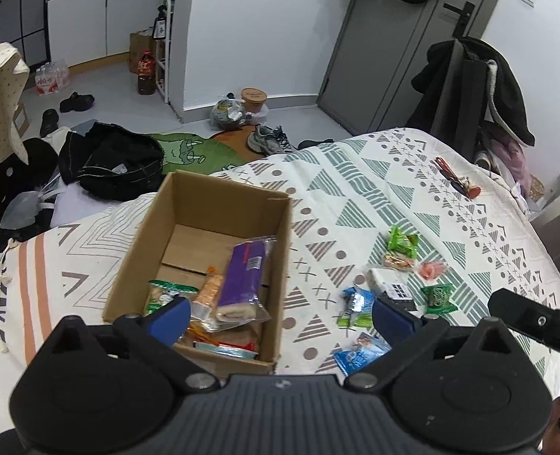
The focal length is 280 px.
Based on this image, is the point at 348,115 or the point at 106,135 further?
the point at 348,115

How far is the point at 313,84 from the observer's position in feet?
5.233

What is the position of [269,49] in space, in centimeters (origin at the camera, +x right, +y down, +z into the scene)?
(-5.5, -92.4, 123.5)

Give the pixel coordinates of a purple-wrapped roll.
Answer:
(241, 279)

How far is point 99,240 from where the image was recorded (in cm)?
32.0

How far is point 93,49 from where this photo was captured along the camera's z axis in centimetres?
146.9

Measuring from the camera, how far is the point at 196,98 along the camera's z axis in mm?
1246

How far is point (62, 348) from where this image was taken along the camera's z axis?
6.3cm

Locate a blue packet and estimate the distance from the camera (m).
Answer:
[356, 301], 0.331 m

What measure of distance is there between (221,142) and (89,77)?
1.365 meters

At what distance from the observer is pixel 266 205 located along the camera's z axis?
0.339 metres

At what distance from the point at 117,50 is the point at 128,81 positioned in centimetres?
54.8

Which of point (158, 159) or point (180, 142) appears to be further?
point (180, 142)

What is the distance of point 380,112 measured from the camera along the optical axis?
53.98 inches

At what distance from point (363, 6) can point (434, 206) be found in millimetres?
1349

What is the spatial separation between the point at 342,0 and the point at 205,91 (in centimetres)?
94.0

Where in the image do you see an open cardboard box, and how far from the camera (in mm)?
(224, 204), 345 mm

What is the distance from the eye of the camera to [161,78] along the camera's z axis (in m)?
1.331

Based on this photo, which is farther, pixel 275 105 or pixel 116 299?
pixel 275 105

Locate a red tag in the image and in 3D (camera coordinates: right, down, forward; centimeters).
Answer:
[474, 192], at (50.1, -9.2, 58.8)

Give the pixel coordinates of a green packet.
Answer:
[403,242]

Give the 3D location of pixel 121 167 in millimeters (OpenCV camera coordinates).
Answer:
(-489, -186, 746)

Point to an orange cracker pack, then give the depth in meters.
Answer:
[208,290], 0.292 meters
